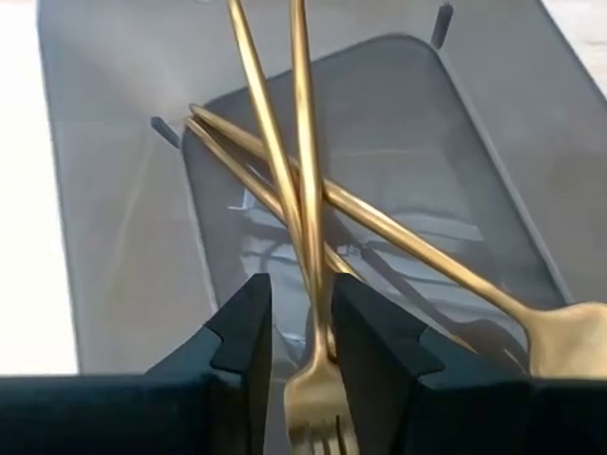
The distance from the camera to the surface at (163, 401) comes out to 33 mm.
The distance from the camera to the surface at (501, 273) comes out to 155 mm.
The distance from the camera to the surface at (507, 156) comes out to 167 mm.
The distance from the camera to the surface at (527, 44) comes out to 178 mm.
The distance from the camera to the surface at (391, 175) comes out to 172 mm.
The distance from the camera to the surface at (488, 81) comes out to 176 mm.
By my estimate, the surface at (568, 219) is 157 mm from the camera.
